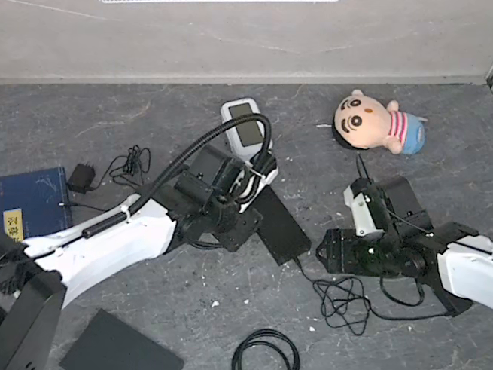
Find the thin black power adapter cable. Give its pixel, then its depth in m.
(345, 304), 0.900 m
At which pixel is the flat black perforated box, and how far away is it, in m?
(118, 362), 0.833 m
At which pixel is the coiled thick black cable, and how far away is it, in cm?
(269, 335), 87.3 cm
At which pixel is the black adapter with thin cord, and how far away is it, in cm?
(129, 170), 107.3 cm
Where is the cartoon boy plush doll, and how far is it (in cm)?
(363, 120), 105.4 cm
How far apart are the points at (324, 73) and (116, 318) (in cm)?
69.7
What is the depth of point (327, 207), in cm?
103.0
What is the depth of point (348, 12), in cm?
113.0
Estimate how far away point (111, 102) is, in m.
1.201
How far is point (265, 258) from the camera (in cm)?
96.5
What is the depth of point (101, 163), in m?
1.086
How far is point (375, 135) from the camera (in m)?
1.059
